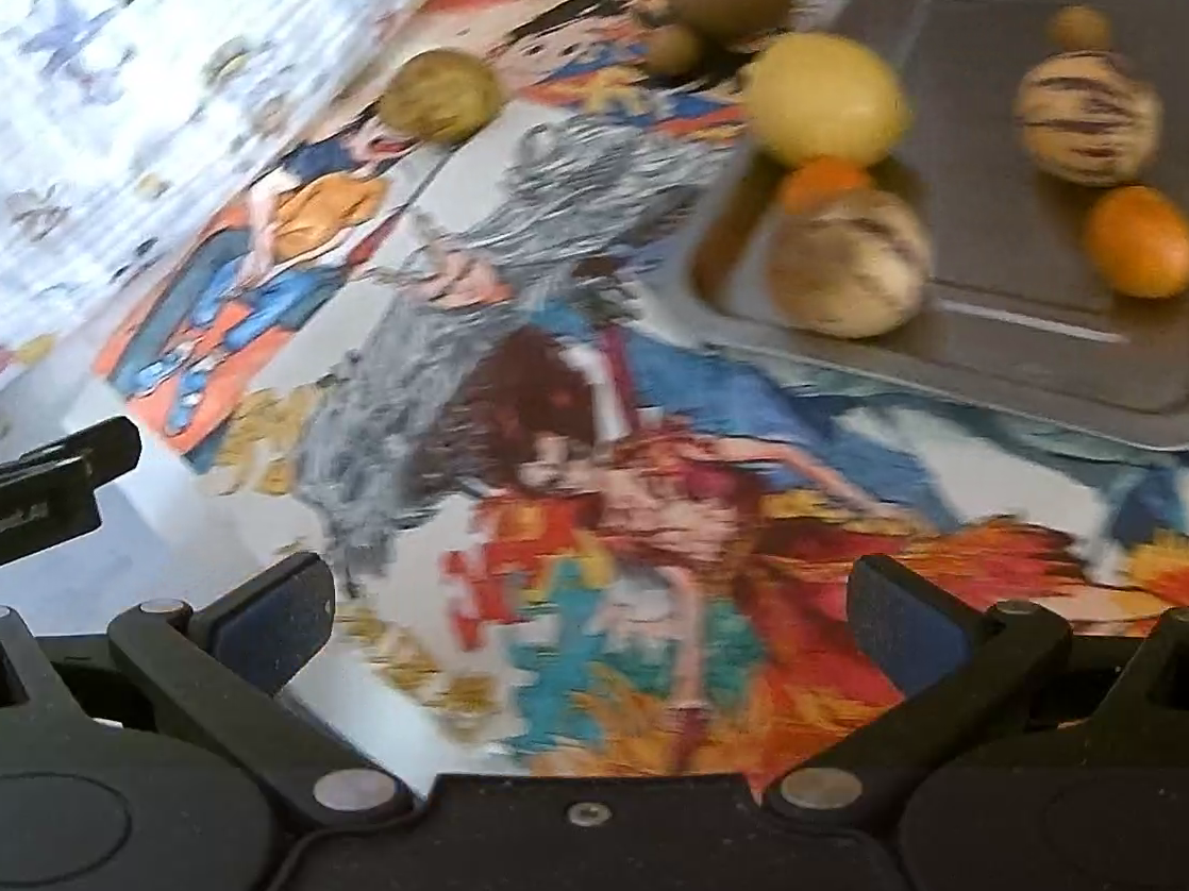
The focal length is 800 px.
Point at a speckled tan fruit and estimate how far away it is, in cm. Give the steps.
Position in the image: (849, 267)
Edges: (824, 202), (874, 335)
Apparent span = √((874 − 824)² + (335 − 202)²) = 142 px
True span ≈ 4.3 cm
Distance = focal length × true span / apparent span = 800 × 4.3 / 142 = 24.2 cm
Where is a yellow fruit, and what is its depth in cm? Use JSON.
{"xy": [820, 95], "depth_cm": 26.7}
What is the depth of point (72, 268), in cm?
36.3
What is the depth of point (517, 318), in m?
0.308
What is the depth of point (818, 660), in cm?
19.2
